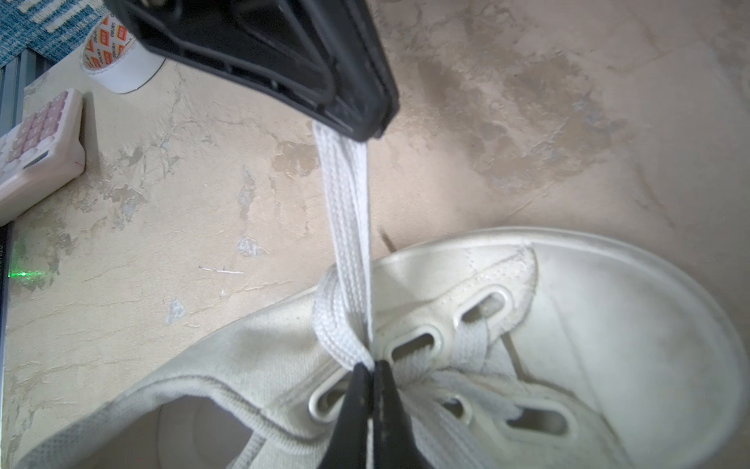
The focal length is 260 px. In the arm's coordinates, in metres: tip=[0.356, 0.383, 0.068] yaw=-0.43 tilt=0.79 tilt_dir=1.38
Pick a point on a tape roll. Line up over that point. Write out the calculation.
Tape roll: pixel (118, 62)
Going straight down, the gripper lands at: (392, 358)
Gap right in the image ≈ -0.255 m
Gap up in the image ≈ 0.241 m
Image right, in the arm's axes = (cos(yaw), sin(yaw)) = (cos(-0.43), sin(-0.43)) = (0.909, -0.417)
Image up, in the arm's axes = (-sin(yaw), cos(yaw)) = (0.417, 0.909)
Move = gap right × image right + gap up × image up = -0.255 × (0.909, -0.417) + 0.241 × (0.417, 0.909) = (-0.131, 0.325) m
New position = tip + move = (0.356, 0.383) + (-0.131, 0.325) = (0.225, 0.708) m
Length of the move = √((-0.131)² + 0.325²) = 0.350 m
Lined up before the move (within 0.02 m)? 0.350 ≥ 0.02, so no
